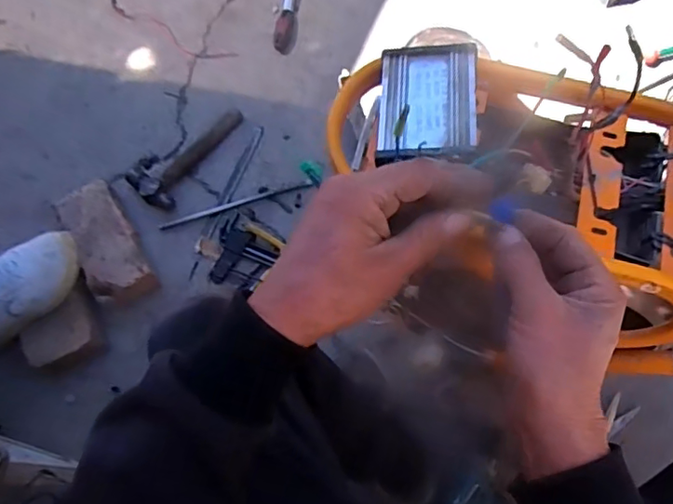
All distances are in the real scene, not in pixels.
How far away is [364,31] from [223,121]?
368 millimetres

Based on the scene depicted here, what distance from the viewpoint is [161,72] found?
1.229 m

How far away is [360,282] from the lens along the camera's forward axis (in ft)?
0.978

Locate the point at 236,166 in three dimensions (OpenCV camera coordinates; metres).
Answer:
(-0.183, -0.153, 1.105)

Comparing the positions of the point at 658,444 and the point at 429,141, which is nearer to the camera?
the point at 429,141

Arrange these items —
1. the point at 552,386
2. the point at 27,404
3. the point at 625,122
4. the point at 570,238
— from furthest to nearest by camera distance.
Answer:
1. the point at 27,404
2. the point at 625,122
3. the point at 570,238
4. the point at 552,386

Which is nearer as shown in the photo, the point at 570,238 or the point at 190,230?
the point at 570,238

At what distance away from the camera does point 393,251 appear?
303 mm

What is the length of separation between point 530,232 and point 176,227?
835mm

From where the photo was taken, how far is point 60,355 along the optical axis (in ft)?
3.059

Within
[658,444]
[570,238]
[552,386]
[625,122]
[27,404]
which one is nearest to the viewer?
[552,386]

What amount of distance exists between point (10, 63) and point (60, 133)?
0.240 m

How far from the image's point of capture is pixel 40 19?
4.469ft

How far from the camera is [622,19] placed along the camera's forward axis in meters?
1.156

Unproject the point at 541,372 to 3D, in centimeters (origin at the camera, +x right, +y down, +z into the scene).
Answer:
(11.2, 6.6, 27.6)

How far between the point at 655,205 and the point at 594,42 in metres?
0.831

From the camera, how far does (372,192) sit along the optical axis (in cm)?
29.8

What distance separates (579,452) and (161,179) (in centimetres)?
97.9

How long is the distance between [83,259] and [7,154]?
362 mm

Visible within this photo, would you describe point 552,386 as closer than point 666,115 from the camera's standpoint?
Yes

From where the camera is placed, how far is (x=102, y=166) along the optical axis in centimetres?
114.7

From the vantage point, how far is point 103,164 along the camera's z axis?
1.150 m

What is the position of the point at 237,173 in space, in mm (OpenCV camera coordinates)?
(-181, -140, 1100)
